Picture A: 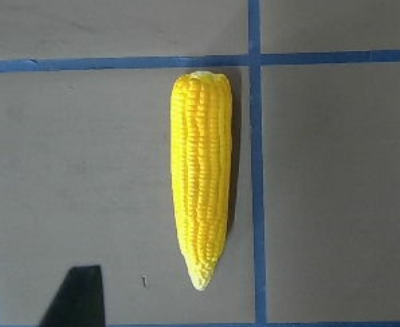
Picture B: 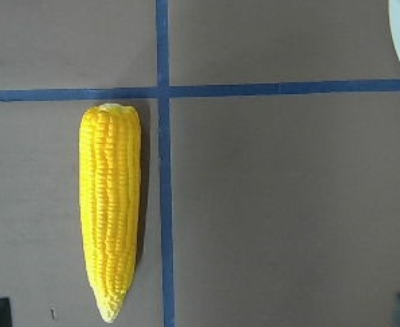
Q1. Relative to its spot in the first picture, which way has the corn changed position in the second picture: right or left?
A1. left

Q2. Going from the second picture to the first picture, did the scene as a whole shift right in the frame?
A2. yes

